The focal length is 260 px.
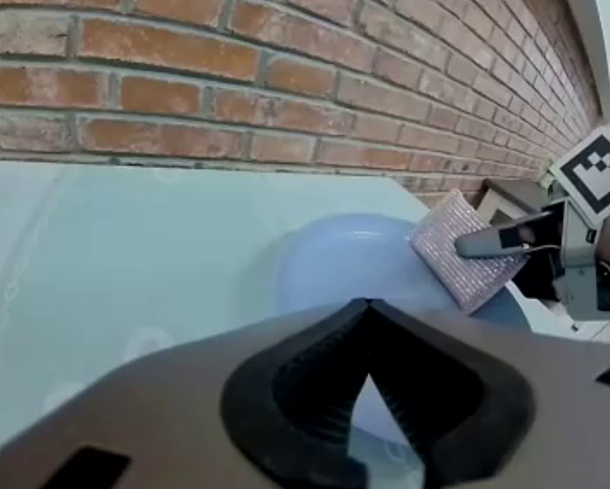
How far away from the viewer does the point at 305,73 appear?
32.5 cm

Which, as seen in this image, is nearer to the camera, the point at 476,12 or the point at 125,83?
the point at 125,83

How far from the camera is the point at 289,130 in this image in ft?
1.252

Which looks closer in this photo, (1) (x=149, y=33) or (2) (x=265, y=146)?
(1) (x=149, y=33)

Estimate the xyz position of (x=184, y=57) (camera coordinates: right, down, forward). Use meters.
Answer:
(-0.161, -0.216, 0.262)

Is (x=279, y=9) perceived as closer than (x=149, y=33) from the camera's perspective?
No

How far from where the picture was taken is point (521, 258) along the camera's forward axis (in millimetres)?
204

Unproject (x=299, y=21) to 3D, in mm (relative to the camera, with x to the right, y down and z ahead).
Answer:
(-21, -293, 270)

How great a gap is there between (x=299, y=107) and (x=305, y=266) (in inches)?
9.98

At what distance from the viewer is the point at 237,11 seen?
0.788ft

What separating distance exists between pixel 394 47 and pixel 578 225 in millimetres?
387

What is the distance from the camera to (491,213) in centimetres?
77.2

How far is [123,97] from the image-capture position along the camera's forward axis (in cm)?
26.8

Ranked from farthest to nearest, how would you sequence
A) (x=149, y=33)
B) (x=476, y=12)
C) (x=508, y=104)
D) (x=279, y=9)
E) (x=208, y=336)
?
(x=508, y=104) > (x=476, y=12) > (x=279, y=9) > (x=149, y=33) > (x=208, y=336)

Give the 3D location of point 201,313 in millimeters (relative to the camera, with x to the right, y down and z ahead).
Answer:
(-80, 55, 207)

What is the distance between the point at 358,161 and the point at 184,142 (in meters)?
0.309

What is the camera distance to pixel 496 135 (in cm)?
61.8

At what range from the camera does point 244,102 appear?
1.077ft

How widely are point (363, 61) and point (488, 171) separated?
2.196ft

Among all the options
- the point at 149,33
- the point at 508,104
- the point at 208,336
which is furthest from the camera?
the point at 508,104

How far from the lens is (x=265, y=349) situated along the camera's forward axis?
79mm

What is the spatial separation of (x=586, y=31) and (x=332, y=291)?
1.193m

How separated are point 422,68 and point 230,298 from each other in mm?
489
